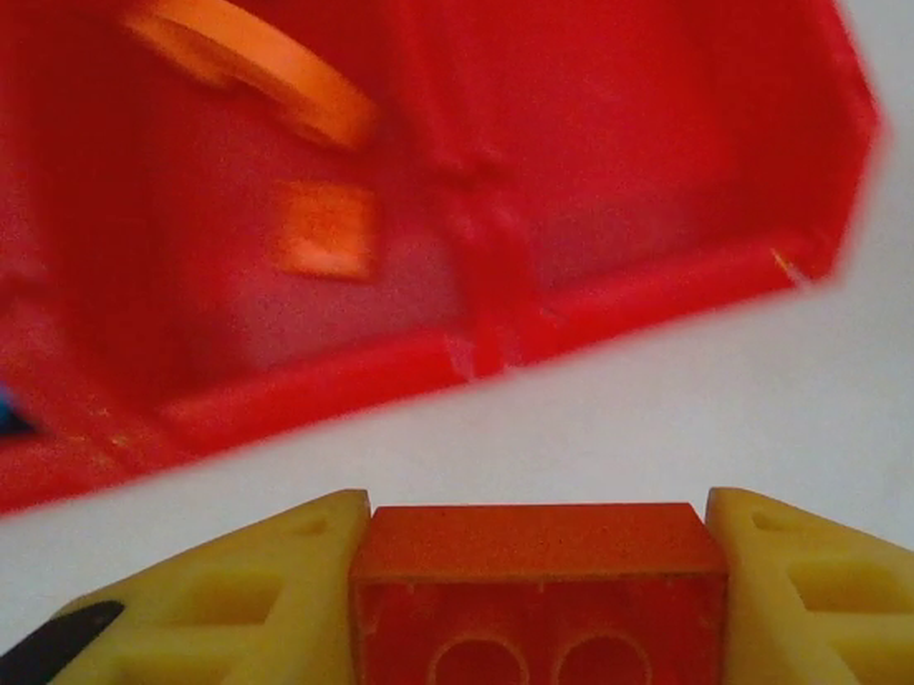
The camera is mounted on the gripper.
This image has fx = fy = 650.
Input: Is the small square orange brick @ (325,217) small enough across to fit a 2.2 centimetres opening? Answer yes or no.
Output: no
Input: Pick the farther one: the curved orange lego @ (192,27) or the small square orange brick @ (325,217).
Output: the small square orange brick
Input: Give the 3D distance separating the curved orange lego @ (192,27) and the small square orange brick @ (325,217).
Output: 7.3 centimetres
